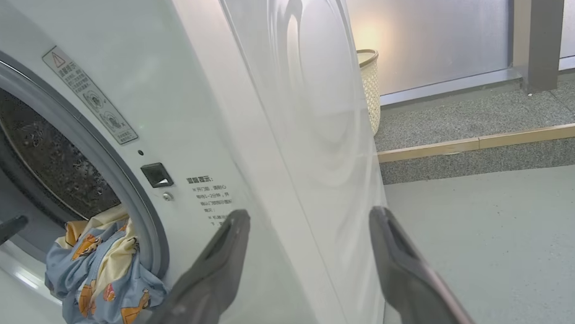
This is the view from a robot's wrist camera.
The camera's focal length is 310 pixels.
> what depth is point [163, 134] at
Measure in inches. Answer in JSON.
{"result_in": 8.6}
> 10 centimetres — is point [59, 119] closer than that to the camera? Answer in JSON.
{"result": false}
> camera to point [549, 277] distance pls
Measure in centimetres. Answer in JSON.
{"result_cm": 53.3}
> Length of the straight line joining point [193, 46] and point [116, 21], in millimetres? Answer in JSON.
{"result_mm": 48}
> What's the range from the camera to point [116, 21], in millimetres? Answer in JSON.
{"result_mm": 183}
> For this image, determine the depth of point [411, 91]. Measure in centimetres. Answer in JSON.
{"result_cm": 110.5}
